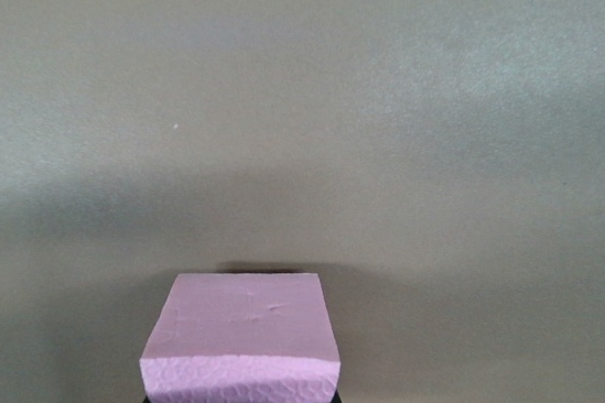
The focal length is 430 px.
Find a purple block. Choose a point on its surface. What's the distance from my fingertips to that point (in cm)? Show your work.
Where the fingertips would meet: pixel (245, 390), depth: about 16.4 cm
Purple block: pixel (240, 360), depth: about 11.9 cm
Forward = object depth - fingertip depth = 11.9 - 16.4 = -4.5 cm
Right of the fingertips: about 0.2 cm
Down from the fingertips: about -2.5 cm
Distance = sqrt(forward^2 + right^2 + down^2) = sqrt((-4.5)^2 + 0.2^2 + (-2.5)^2) = 5.2 cm
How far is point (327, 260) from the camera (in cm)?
19.5
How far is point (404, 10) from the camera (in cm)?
17.0
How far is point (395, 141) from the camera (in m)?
0.181
